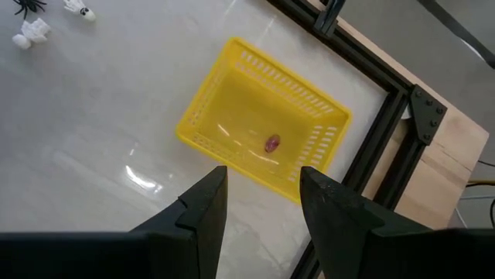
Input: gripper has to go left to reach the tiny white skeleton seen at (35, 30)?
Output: Yes
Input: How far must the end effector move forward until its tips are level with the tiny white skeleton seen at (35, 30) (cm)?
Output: Approximately 17.3 centimetres.
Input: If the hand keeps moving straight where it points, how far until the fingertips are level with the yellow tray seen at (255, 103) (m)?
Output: 0.202 metres or so.
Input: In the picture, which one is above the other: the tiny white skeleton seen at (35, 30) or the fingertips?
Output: The tiny white skeleton seen at (35, 30) appears above the fingertips in the picture.
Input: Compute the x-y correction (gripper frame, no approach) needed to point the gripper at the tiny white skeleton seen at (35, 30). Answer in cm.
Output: Shift 22.1 centimetres left and 6.9 centimetres up.
